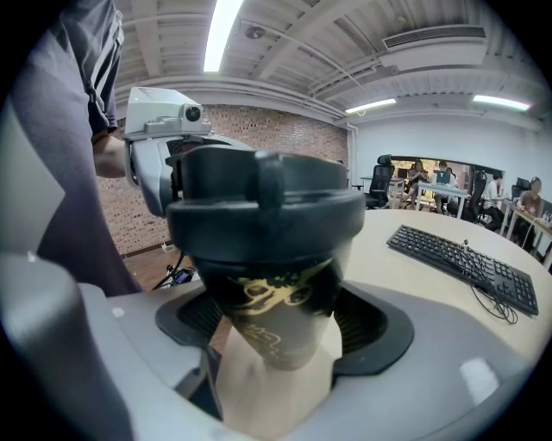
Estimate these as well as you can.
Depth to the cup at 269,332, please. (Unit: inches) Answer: Somewhere near 2.6 inches.
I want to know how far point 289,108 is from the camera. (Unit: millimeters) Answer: Roughly 2317 millimeters.
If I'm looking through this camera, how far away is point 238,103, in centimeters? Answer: It's 185.8 centimeters away.
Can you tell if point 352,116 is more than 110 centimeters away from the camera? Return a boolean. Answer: true
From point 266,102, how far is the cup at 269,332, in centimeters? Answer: That's roughly 303.5 centimeters.
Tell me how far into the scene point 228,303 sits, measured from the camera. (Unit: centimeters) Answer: 6.0 centimeters from the camera.
